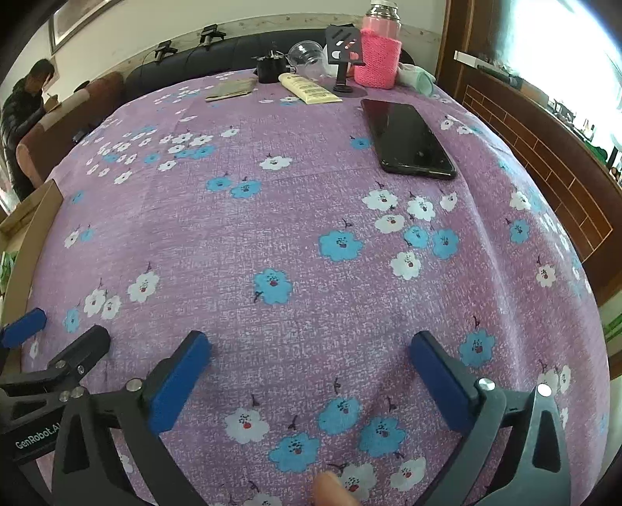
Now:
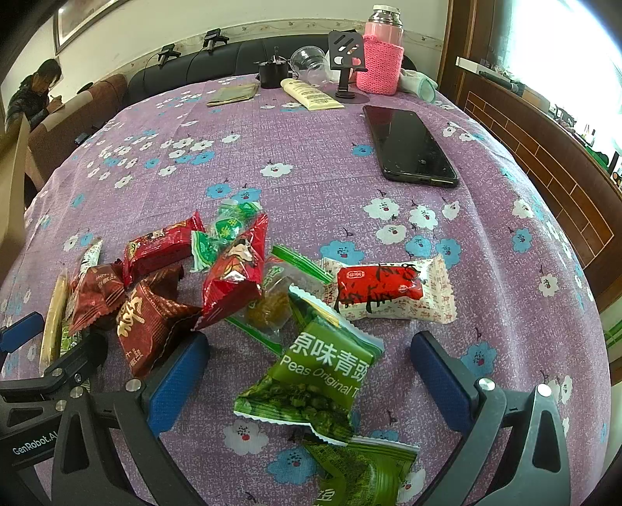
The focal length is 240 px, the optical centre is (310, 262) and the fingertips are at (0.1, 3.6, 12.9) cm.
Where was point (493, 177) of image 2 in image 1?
[490, 169]
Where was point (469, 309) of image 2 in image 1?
[467, 298]
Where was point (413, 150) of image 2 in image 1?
[410, 143]
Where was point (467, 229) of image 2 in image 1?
[464, 219]
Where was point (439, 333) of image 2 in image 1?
[437, 322]
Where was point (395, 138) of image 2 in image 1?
[393, 131]
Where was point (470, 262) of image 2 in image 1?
[468, 252]
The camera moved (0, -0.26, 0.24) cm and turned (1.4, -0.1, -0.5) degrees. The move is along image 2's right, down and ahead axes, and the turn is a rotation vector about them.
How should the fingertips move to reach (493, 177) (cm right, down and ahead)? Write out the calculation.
Same point in image 1: (490, 169)
Lens distortion: too large to triangulate
Estimated depth: about 17.4 cm
Right of the camera: about 18.1 cm
Down from the camera: about -8.4 cm
Offset = (right, down, depth) - fingertips = (18.1, -8.4, 17.4) - (0.1, 3.6, 12.9) = (18.0, -12.0, 4.5) cm
Between the fingers? no
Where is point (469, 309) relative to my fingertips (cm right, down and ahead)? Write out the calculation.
Same point in image 1: (467, 298)
Lens distortion: too large to triangulate
Estimated depth: about 11.5 cm
Right of the camera: about 9.3 cm
Down from the camera: about 2.7 cm
Offset = (right, down, depth) - fingertips = (9.3, 2.7, 11.5) - (0.1, 3.6, 12.9) = (9.2, -0.9, -1.4) cm
Between the fingers? no
